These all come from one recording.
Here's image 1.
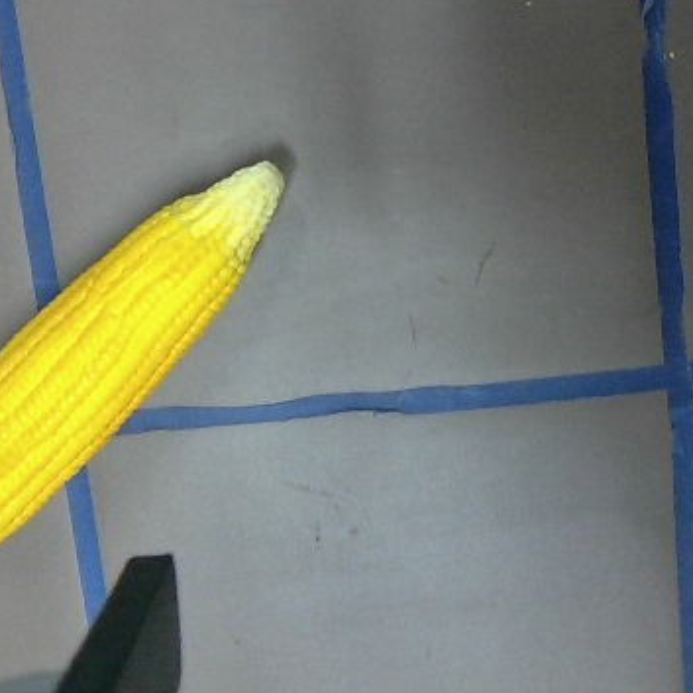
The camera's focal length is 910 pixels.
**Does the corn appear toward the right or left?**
left

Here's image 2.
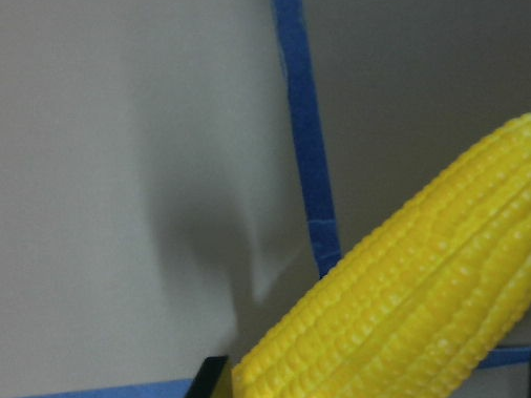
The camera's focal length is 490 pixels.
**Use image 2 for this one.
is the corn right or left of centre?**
right

